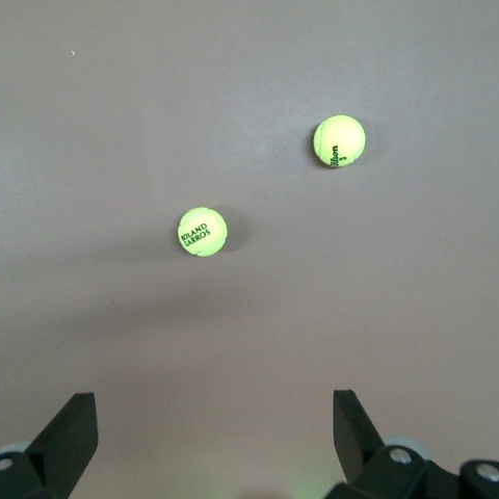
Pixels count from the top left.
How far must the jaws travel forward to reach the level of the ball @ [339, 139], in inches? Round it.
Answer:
about 15 inches
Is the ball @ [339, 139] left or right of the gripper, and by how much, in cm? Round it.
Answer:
right 14 centimetres
